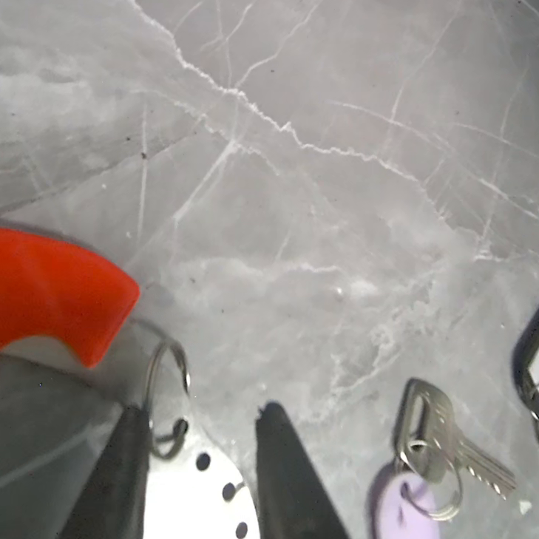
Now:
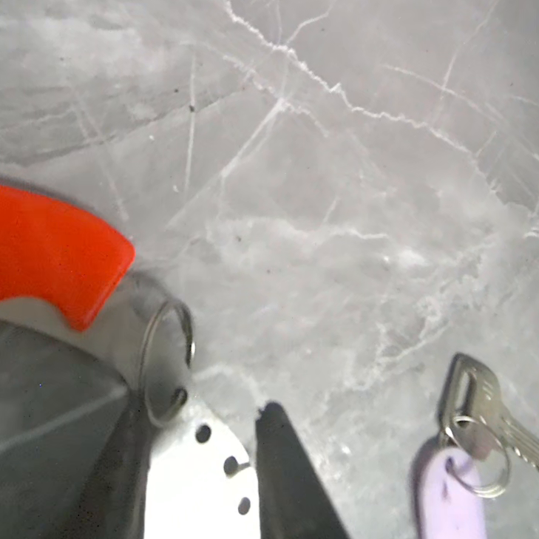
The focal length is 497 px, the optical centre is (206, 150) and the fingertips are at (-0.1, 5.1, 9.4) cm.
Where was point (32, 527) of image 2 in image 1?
out of view
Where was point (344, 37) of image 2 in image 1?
[293, 77]
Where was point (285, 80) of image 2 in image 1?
[235, 122]
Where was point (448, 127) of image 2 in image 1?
[397, 158]
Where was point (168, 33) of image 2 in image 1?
[119, 83]
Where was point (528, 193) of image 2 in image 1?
[476, 217]
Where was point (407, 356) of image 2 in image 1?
[362, 385]
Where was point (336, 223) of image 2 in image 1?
[288, 259]
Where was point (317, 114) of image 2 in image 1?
[268, 154]
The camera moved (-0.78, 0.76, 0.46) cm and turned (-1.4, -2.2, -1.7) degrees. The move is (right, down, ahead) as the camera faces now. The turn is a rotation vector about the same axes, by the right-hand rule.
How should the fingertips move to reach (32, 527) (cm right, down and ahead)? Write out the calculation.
In image 1: out of view, so can't triangulate
Depth by eye ~ 9.7 cm
Right of the camera ~ -3.4 cm
Down from the camera ~ 6.9 cm
From the fingertips = (right, down, depth) - fingertips = (-3.4, 6.9, 9.7) - (-0.1, 5.1, 9.4) = (-3.3, 1.8, 0.3) cm
Between the fingers? maybe
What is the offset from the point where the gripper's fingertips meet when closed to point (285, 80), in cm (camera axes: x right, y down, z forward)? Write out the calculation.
In image 1: (235, 122)
Lens distortion: small, but non-square pixels can throw off triangulation
Depth by eye ~ 14.1 cm
Right of the camera ~ 2.2 cm
Down from the camera ~ -1.8 cm
From the fingertips = (right, down, depth) - fingertips = (2.2, -1.8, 14.1) - (-0.1, 5.1, 9.4) = (2.3, -6.9, 4.7) cm
Between the fingers? no
